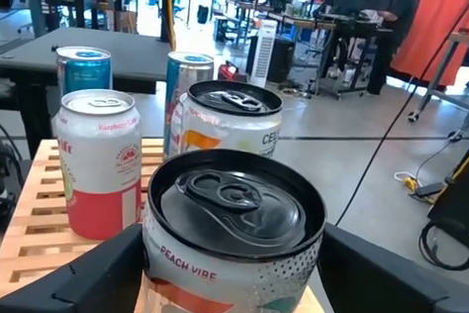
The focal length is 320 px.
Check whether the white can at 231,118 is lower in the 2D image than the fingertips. No
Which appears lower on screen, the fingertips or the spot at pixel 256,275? The spot at pixel 256,275
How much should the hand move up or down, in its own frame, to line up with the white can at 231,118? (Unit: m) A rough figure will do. Up: 0.03 meters
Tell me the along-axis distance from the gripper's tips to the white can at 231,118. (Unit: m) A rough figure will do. Approx. 0.07 meters
